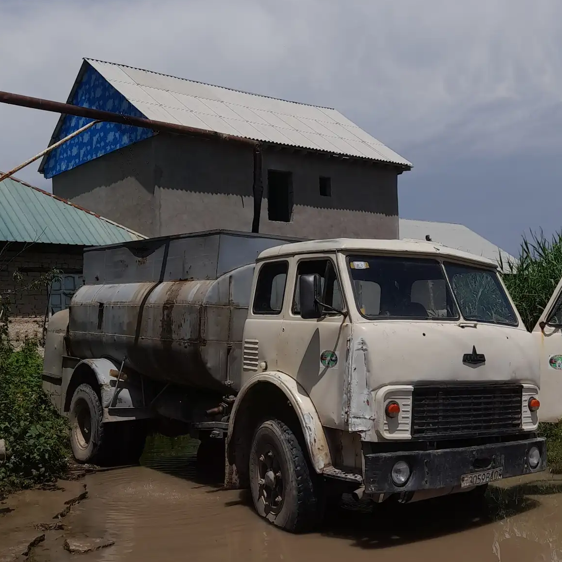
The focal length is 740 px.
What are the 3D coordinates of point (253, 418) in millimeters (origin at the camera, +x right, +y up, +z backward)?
(-250, -1272, -6773)

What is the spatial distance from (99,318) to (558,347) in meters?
5.57

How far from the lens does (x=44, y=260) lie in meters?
15.7

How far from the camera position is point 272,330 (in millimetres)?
6603

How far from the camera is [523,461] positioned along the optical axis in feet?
19.7

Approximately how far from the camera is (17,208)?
16.2m

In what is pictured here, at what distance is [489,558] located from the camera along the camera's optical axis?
5463 millimetres

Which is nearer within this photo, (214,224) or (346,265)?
(346,265)

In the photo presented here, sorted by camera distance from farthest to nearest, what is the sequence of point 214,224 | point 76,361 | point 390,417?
point 214,224
point 76,361
point 390,417

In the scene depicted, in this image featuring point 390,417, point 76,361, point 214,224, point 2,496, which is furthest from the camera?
point 214,224

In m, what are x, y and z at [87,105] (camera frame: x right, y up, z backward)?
(-5.50, 5.00, -21.02)

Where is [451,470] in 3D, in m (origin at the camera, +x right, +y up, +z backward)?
(1.28, -1.43, -5.52)

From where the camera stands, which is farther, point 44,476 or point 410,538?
point 44,476

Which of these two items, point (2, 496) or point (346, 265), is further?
point (2, 496)

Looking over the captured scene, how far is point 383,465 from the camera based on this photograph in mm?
5289

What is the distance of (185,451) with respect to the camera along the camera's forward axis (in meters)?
10.3

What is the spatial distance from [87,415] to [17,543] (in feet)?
11.3

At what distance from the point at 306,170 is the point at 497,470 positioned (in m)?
16.5

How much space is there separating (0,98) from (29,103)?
45cm

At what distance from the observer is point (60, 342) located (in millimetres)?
10604

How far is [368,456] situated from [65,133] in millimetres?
20464

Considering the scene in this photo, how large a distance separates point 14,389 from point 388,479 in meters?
5.38

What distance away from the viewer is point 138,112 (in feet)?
61.3
